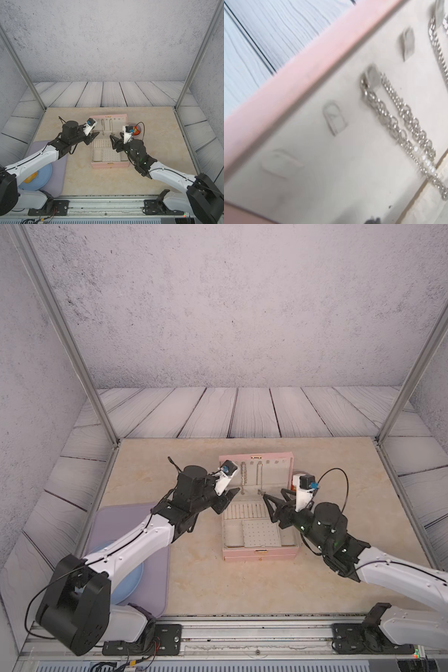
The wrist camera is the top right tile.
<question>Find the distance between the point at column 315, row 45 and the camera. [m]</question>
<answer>Estimated at 0.084m.</answer>
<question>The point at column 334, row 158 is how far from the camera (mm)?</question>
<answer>Roughly 110mm from the viewpoint.</answer>
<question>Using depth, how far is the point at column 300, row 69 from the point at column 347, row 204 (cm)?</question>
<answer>It's about 7.6cm.</answer>
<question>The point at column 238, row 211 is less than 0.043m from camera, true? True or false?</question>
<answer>False.</answer>
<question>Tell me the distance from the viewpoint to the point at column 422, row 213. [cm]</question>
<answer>Approximately 16.5cm.</answer>
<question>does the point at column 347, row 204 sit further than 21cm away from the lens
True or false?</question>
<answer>False.</answer>
